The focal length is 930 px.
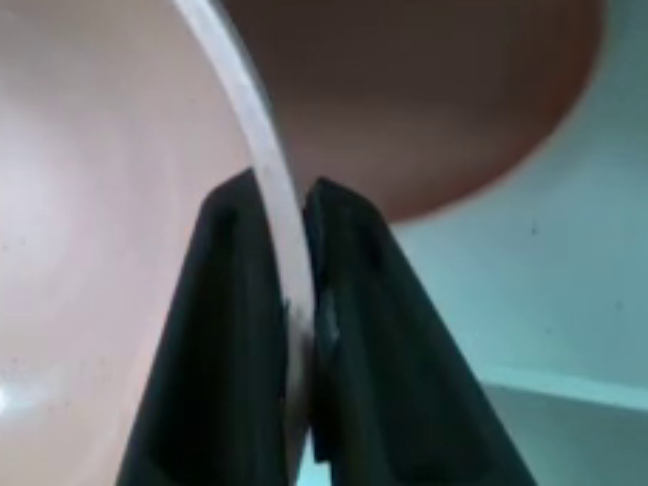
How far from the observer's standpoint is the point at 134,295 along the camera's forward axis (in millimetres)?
155

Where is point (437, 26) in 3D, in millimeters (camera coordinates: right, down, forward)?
(36, -70, 307)

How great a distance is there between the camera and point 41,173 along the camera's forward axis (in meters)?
0.158

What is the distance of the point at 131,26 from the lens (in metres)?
0.133

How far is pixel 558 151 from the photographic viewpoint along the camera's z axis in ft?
0.933

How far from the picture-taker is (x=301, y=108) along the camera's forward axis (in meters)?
0.308

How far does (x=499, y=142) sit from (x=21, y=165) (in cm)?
16.6

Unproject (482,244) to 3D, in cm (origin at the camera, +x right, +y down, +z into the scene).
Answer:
(4.6, 0.1, 27.7)

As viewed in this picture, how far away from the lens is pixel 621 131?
28.5cm

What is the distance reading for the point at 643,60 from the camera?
29.2 centimetres

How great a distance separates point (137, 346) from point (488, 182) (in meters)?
0.154

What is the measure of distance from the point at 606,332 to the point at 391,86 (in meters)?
0.101

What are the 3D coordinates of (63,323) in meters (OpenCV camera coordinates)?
(-0.046, 0.015, 0.162)

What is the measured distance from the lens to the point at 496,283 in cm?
27.3

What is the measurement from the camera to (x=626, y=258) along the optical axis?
271 millimetres
